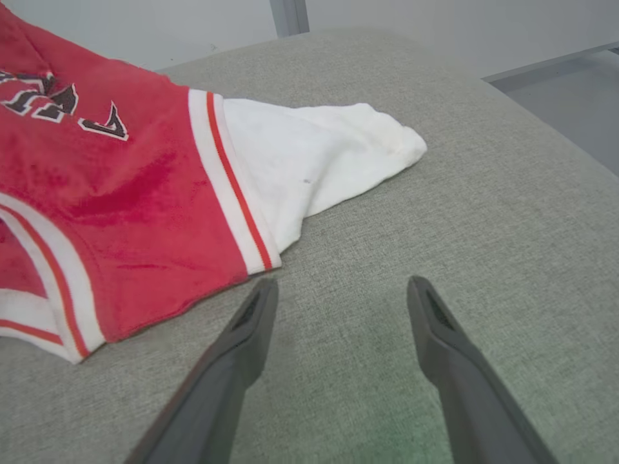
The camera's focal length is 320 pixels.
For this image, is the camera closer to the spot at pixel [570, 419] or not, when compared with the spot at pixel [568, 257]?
yes

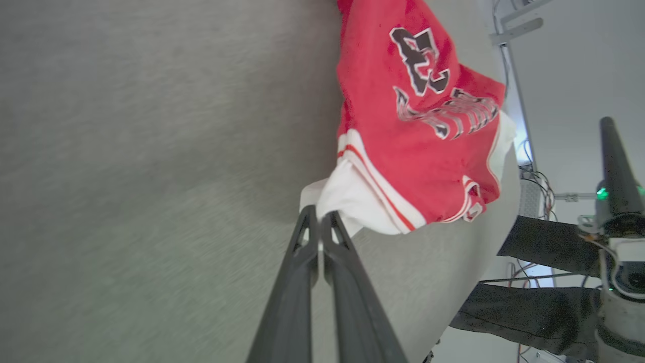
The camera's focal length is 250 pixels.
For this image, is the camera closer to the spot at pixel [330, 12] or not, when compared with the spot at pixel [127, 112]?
no

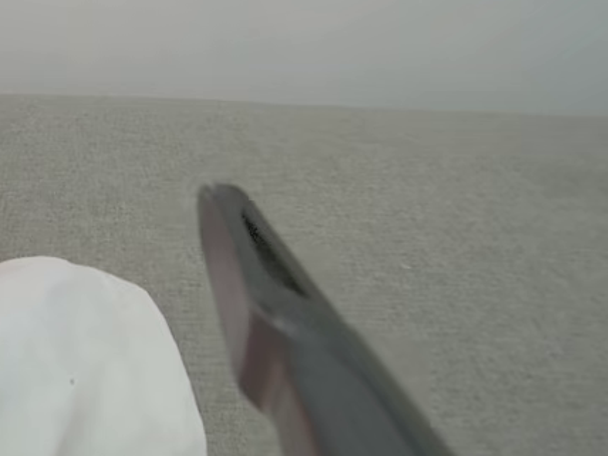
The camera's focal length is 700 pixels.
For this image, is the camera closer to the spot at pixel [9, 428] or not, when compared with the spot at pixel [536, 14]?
yes

